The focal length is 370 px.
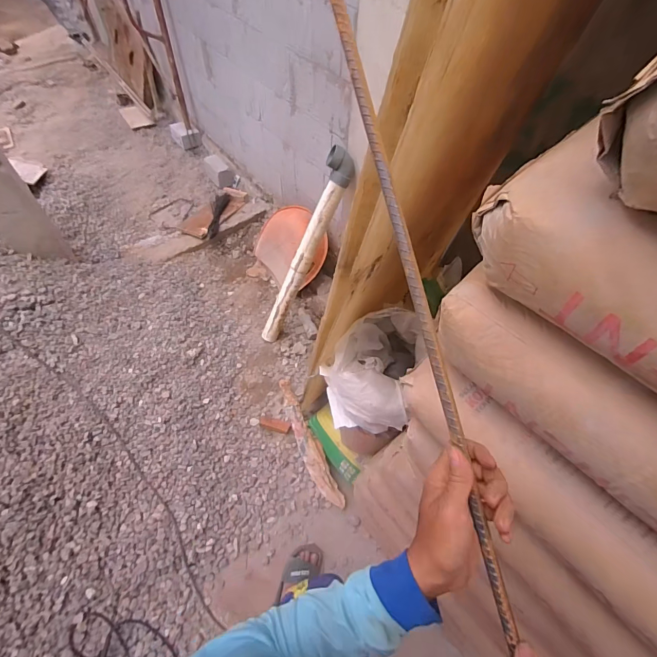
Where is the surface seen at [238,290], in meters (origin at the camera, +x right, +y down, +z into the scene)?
(-0.515, -0.217, 2.096)

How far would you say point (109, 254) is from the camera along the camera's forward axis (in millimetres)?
2239

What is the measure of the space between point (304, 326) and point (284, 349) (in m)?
0.17

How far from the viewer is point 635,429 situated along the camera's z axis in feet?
1.05

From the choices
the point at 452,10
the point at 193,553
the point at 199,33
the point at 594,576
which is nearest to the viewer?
the point at 452,10

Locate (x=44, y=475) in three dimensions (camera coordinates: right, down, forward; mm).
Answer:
(-916, 474, 1168)

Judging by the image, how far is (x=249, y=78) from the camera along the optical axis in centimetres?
188.9

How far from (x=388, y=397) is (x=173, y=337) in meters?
1.21

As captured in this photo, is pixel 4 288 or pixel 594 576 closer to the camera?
pixel 594 576

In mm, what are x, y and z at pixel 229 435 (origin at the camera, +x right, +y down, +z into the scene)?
(-420, 451, 1532)

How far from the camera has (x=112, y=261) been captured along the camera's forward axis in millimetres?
2170

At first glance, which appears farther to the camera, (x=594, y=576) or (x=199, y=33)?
(x=199, y=33)

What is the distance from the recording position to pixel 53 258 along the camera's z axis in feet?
5.76

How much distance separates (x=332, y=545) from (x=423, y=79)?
142.0cm

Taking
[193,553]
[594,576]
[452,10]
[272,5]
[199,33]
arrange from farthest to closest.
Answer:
[199,33] → [272,5] → [193,553] → [594,576] → [452,10]

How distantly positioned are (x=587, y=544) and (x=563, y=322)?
0.30 m

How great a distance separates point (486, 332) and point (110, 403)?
4.811 feet

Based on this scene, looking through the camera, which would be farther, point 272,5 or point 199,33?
point 199,33

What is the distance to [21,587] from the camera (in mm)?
989

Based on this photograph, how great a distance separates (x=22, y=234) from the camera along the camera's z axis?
165.1cm

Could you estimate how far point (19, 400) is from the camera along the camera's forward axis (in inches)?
49.97

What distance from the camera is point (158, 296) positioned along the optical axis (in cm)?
186.5

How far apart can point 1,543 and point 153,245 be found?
5.697 ft
